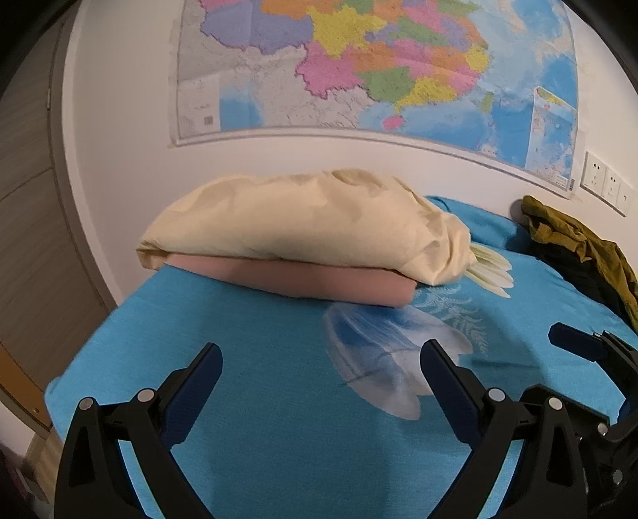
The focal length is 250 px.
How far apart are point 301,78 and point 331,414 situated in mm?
480

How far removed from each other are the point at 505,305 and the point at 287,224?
27.5 centimetres

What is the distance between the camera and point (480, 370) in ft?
0.548

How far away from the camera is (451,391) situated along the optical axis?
6.8 cm

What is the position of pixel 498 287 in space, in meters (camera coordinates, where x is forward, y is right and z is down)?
(0.265, 0.242, 0.015)

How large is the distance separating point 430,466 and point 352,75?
0.503 m

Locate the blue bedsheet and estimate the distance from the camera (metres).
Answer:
(259, 399), 0.152 metres

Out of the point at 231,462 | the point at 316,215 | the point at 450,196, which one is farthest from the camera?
the point at 450,196

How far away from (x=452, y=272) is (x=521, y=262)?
9.35 inches

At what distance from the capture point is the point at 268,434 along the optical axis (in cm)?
13.2

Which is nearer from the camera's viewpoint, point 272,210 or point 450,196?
point 272,210

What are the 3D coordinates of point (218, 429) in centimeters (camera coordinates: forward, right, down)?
(13.0, -6.7, 10.2)

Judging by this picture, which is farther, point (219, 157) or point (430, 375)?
point (219, 157)

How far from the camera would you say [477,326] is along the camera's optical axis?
0.696 feet

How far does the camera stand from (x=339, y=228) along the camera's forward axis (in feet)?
0.685

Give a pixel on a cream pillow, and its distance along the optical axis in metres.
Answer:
(303,224), 0.217 metres

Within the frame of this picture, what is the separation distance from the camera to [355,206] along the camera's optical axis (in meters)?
0.218

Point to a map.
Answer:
(379, 68)

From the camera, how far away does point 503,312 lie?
8.95 inches

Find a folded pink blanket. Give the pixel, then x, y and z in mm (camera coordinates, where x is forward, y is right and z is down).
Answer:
(303, 280), at (228, -14, 3)

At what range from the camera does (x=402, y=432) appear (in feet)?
0.435
